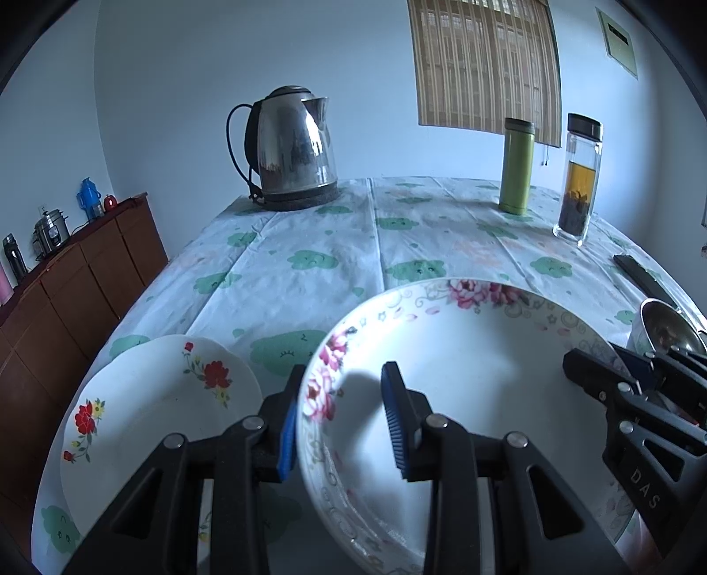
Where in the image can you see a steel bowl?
[667,327]

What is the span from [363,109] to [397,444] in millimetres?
1778

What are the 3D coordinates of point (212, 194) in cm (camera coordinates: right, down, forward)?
(-98.2, -79.6, 171.7)

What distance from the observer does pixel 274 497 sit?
0.380 feet

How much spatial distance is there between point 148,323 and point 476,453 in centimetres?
31.5

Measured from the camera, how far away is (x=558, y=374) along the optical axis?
125 millimetres

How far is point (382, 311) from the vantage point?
5.77 inches

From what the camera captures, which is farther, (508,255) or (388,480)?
(508,255)

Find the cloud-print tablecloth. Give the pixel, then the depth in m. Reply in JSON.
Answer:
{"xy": [309, 247], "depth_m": 0.344}

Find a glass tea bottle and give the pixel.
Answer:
(579, 176)

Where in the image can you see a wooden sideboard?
(66, 291)

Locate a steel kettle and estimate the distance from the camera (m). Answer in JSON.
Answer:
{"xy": [291, 146], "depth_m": 0.436}

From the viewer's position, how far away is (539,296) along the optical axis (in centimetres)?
14.2

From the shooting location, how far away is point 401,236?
34.7 centimetres

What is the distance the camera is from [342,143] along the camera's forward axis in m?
1.501

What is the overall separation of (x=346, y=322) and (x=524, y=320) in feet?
0.385

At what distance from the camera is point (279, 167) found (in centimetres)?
45.5

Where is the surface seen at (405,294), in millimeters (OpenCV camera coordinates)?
(35, -4, 154)

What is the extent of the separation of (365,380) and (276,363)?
8.5 cm

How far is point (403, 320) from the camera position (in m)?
0.154

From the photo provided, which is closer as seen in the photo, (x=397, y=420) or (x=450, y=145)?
(x=397, y=420)

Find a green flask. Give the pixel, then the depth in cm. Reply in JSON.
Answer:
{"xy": [517, 166], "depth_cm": 37.2}
